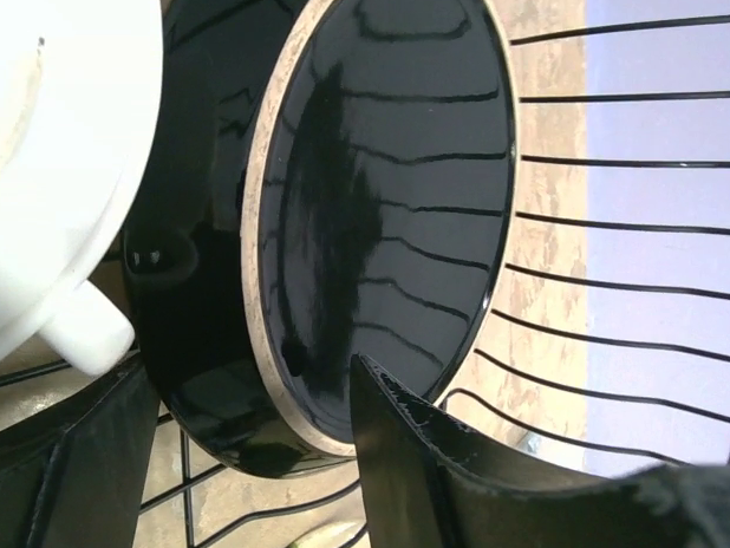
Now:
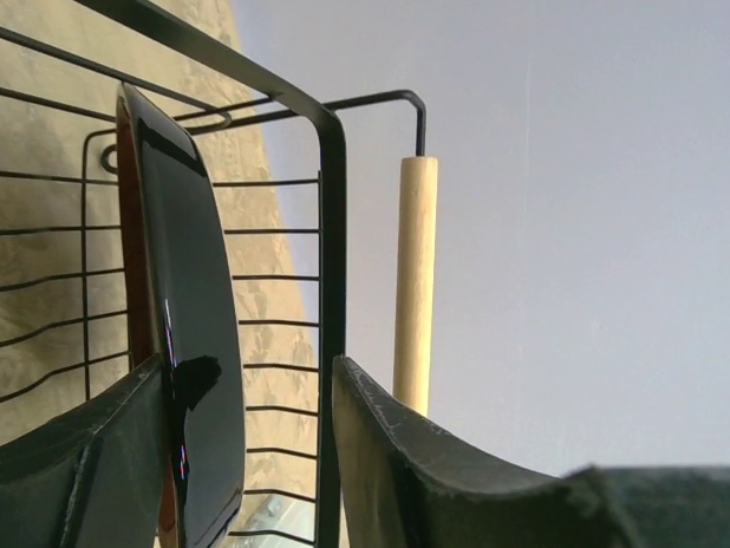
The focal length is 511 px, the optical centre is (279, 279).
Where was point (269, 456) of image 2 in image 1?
[534, 387]
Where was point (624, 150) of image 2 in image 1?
out of view
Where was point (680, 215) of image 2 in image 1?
out of view
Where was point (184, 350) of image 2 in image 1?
moved
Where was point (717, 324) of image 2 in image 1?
out of view
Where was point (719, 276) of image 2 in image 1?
out of view
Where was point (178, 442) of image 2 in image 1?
moved
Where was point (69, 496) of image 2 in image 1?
on the gripper
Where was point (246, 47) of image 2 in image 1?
out of view
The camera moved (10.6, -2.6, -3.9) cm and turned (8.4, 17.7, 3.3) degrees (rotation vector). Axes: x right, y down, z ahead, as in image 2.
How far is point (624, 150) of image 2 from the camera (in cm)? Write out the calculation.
Match in image 1: out of view, so can't triangulate
Depth by eye ≈ 40.3 cm
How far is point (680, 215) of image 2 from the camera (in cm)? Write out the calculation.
Match in image 1: out of view, so can't triangulate
Depth by eye ≈ 41.3 cm
